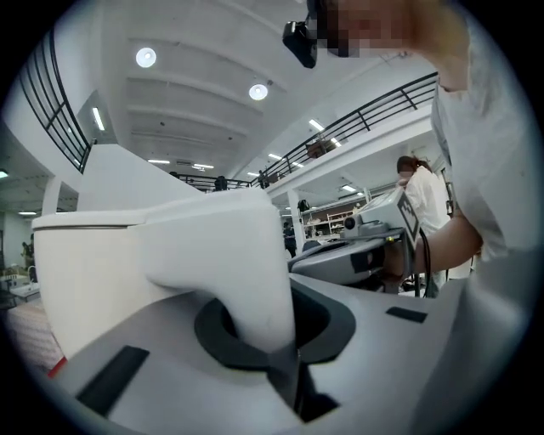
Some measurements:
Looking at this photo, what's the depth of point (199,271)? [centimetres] 6.9
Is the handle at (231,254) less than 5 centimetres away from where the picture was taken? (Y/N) N.
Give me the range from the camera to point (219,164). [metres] 5.878
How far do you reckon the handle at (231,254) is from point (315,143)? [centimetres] 423.2
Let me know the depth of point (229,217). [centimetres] 6.9
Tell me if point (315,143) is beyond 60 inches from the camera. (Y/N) Y.
